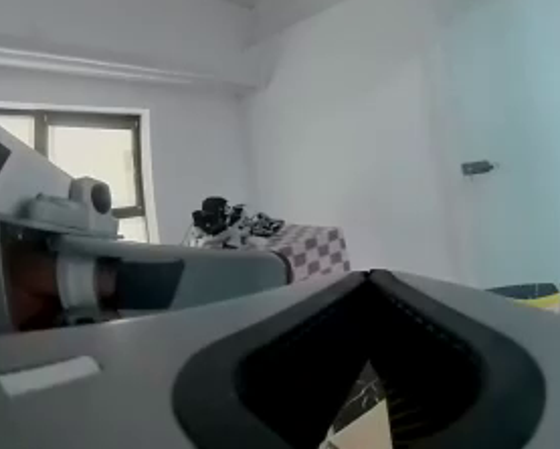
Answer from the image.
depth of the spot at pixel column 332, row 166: 2.44 meters
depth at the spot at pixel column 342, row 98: 2.22 meters
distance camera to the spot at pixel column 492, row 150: 1.49 meters
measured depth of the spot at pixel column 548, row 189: 1.31 meters
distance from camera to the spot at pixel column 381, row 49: 1.86 meters
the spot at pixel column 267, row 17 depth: 2.70 meters
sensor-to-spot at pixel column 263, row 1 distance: 2.71 meters
